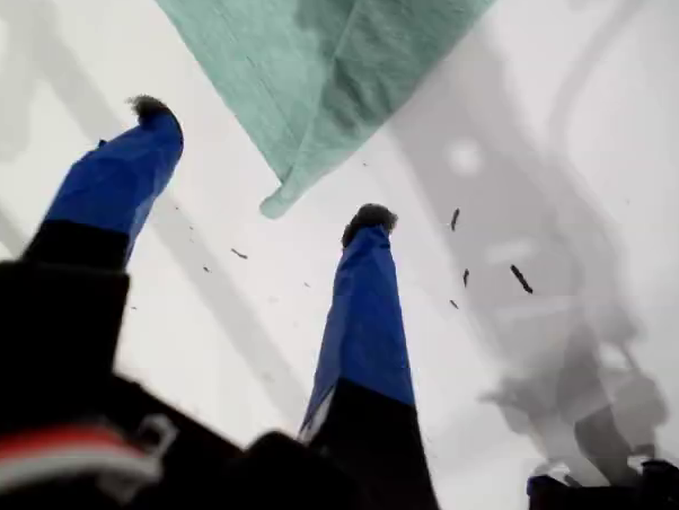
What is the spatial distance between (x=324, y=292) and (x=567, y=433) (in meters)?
0.15

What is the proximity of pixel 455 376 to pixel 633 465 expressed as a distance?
0.10m

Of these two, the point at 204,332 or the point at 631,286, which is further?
the point at 204,332

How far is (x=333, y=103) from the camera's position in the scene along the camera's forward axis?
0.849 feet

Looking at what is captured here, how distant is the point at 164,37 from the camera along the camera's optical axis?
277mm

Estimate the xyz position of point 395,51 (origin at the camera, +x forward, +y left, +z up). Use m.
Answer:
(0.236, -0.024, 0.086)

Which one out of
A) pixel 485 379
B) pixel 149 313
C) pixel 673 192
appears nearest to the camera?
pixel 673 192

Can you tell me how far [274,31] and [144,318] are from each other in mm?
221

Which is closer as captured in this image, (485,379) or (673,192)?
(673,192)

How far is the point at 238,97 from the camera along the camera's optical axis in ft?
0.91

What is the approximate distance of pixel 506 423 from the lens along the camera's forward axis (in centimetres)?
29.9

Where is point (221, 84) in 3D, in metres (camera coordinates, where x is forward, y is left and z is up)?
(0.277, 0.058, 0.085)

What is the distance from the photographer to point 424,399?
31.5 cm

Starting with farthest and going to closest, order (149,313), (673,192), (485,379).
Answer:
(149,313) > (485,379) > (673,192)

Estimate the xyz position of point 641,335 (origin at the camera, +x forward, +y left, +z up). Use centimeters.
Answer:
(24.5, -13.3, -3.6)

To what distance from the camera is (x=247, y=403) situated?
1.259 ft

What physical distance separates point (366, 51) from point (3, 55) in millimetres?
219

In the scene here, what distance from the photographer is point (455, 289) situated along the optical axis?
274 mm

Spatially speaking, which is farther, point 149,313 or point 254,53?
point 149,313

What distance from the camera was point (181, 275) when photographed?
350 mm

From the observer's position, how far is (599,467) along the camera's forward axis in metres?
0.29

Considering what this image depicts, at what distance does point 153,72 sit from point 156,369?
0.707 ft

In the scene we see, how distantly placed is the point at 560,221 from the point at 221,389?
0.26 metres
